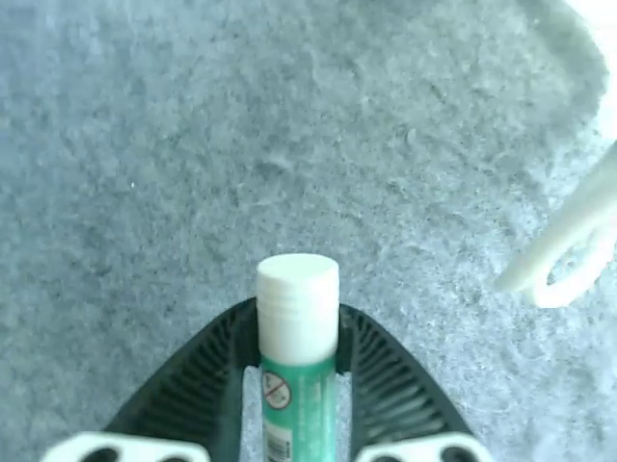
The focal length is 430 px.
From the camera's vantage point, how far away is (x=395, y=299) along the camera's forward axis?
0.18 meters

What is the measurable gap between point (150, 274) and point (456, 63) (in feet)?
0.52

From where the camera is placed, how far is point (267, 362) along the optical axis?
11.1 centimetres

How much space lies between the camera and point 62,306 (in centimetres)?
16.5

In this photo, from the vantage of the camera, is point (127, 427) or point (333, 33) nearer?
point (127, 427)

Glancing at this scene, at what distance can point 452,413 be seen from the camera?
0.278 feet

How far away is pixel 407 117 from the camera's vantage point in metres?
0.19

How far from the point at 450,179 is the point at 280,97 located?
0.08 meters

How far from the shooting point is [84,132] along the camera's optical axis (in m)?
0.17

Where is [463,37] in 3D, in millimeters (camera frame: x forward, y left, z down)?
(193, -64, -86)

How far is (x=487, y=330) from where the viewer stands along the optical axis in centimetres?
18.6

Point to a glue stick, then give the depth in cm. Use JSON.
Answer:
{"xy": [297, 386], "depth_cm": 11.0}

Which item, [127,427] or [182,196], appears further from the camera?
[182,196]

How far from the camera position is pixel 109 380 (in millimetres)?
166

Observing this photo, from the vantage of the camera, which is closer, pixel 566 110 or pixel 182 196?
pixel 182 196

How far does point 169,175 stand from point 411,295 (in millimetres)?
110

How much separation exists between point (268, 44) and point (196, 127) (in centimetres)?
4.6

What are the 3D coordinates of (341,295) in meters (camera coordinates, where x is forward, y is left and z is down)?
(0.179, -0.009, 0.027)
